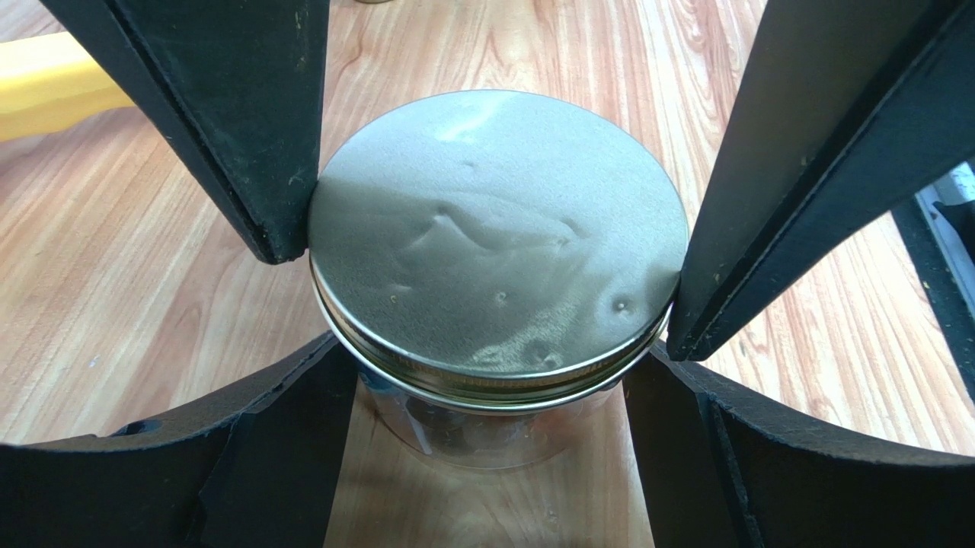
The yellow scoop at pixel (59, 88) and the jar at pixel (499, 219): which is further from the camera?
yellow scoop
